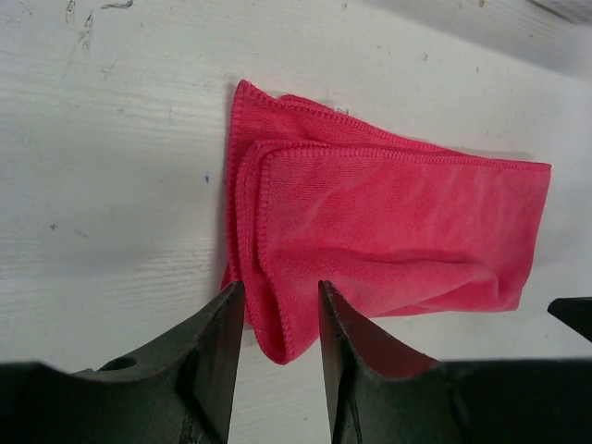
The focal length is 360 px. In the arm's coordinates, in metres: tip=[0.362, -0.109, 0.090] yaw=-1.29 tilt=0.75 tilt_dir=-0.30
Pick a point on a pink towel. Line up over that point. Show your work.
Pink towel: at (418, 227)
Where the gripper would land: (231, 242)
Error right in the picture ≈ 0.145 m
Error up in the picture ≈ -0.005 m, after correcting for the viewing angle (in raw pixels, the point is above the landing spot)
Picture right, in the arm's axes = (cos(yaw), sin(yaw)) = (cos(-1.29), sin(-1.29)) = (0.277, -0.961)
Picture up, in the arm's axes = (-sin(yaw), cos(yaw)) = (0.961, 0.277)
Move = error right · picture right + error up · picture up = 0.145 · (0.277, -0.961) + (-0.005) · (0.961, 0.277) = (0.035, -0.141) m
New position = tip + move = (0.362, -0.109) + (0.035, -0.141) = (0.397, -0.250) m
Length of the move = √(0.035² + (-0.141)²) = 0.145 m
Lined up before the move (within 0.02 m)? 0.145 ≥ 0.02, so no
